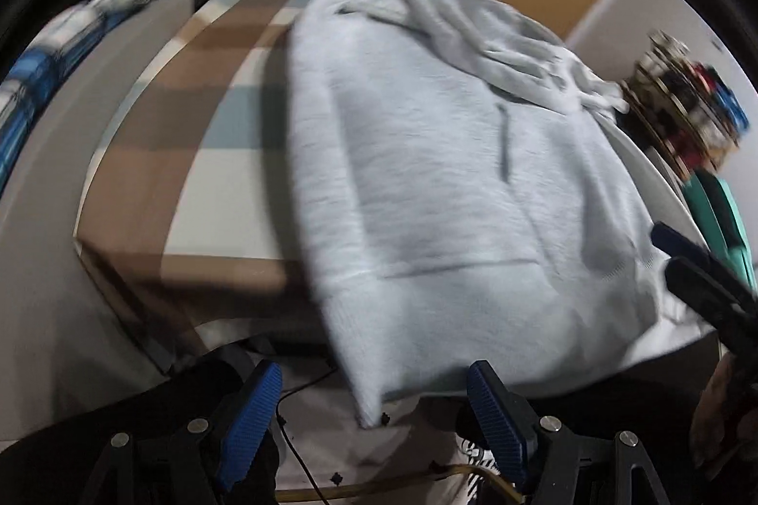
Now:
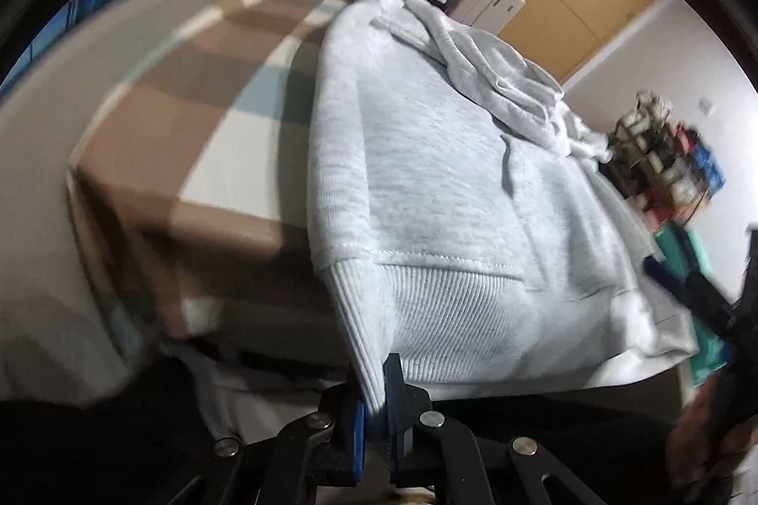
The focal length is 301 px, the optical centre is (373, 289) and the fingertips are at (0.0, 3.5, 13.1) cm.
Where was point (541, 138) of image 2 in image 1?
[543, 98]
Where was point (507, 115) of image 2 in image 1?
[501, 80]
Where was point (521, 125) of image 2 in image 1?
[519, 88]
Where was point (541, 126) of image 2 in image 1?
[540, 85]
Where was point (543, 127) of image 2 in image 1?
[543, 87]
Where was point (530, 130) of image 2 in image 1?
[529, 92]
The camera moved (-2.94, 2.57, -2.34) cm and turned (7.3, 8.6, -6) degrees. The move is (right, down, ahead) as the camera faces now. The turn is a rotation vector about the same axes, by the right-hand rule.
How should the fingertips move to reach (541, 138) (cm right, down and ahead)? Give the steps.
In image 1: (543, 98)
Lens distortion: too large to triangulate
Estimated depth ≈ 20.0 cm
Right of the camera ≈ 14.1 cm
Down from the camera ≈ -12.6 cm
From the fingertips = (right, down, depth) − fingertips = (14.1, -12.6, 20.0) − (0.0, 3.5, 13.1) = (14.1, -16.1, 6.9) cm
Between the fingers? no
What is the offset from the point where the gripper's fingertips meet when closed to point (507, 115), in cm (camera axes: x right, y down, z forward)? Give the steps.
In image 1: (501, 80)
Lens distortion: too large to triangulate
Estimated depth ≈ 18.8 cm
Right of the camera ≈ 10.4 cm
Down from the camera ≈ -13.5 cm
From the fingertips = (right, down, depth) − fingertips = (10.4, -13.5, 18.8) − (0.0, 3.5, 13.1) = (10.4, -17.0, 5.7) cm
Between the fingers? no
